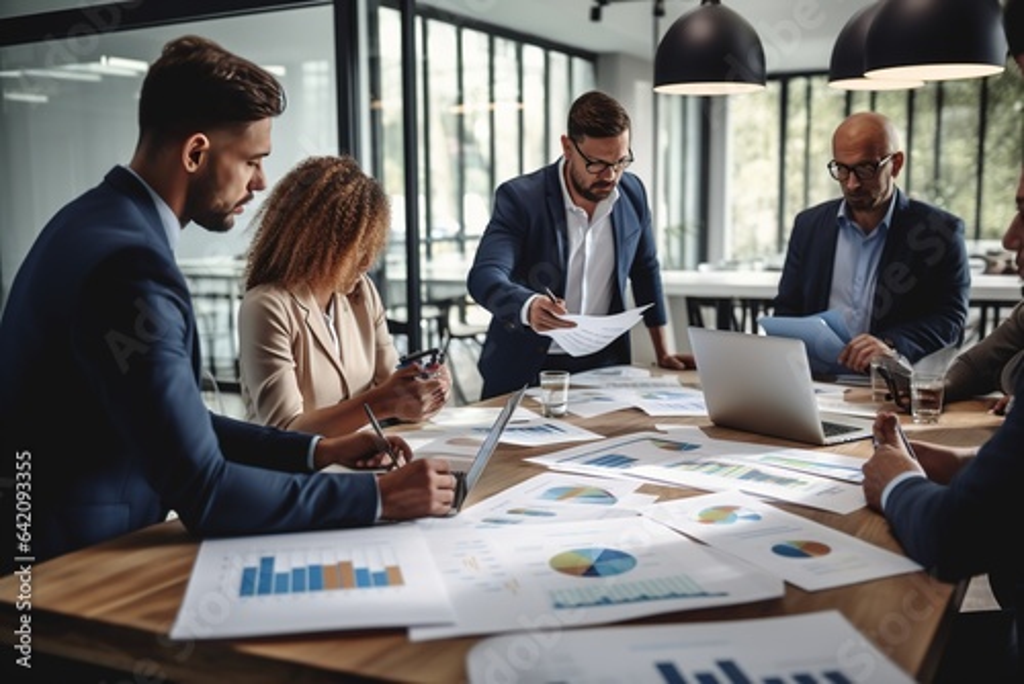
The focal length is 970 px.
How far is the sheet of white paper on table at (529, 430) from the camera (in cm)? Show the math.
Edge pixels: (472, 428), (601, 438)
Physical size ≈ 28.4 cm
Apparent size = √((601 - 472)² + (438 - 428)²) = 129 px
Depth = focal length × physical size / apparent size = 970 × 28.4 / 129 = 213.6 cm
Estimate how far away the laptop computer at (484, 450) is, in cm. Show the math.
Edge pixels: (526, 387), (451, 514)
Physical size ≈ 24.1 cm
Apparent size = √((526 - 451)² + (514 - 387)²) = 147 px
Depth = focal length × physical size / apparent size = 970 × 24.1 / 147 = 159.0 cm
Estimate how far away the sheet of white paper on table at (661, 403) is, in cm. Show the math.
Edge pixels: (625, 399), (704, 399)
Physical size ≈ 20.5 cm
Apparent size = 704 - 625 = 79 px
Depth = focal length × physical size / apparent size = 970 × 20.5 / 79 = 251.7 cm
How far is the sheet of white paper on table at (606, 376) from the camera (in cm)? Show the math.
Edge pixels: (570, 379), (650, 373)
Physical size ≈ 24.1 cm
Apparent size = √((650 - 570)² + (379 - 373)²) = 80 px
Depth = focal length × physical size / apparent size = 970 × 24.1 / 80 = 292.2 cm
